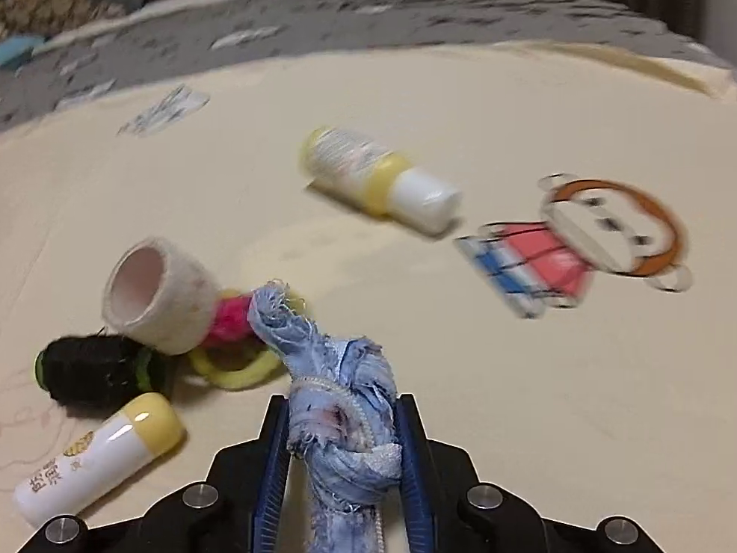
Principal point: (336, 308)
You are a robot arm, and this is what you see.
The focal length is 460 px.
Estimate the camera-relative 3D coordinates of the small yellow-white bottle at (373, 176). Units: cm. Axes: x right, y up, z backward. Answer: (1.7, 5.5, -20.4)
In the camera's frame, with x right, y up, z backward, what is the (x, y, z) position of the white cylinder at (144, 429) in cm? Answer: (-6.2, -4.2, -13.4)
